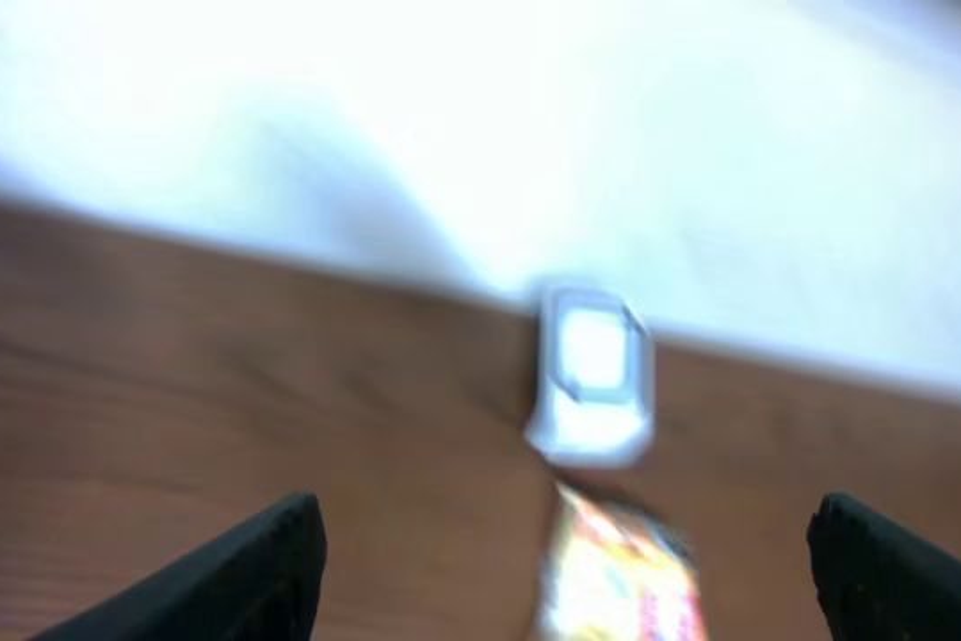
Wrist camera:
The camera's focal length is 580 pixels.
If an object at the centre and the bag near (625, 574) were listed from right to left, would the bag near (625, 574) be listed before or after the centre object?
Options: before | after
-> before
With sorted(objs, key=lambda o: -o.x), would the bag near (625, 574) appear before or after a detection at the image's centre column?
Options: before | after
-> before
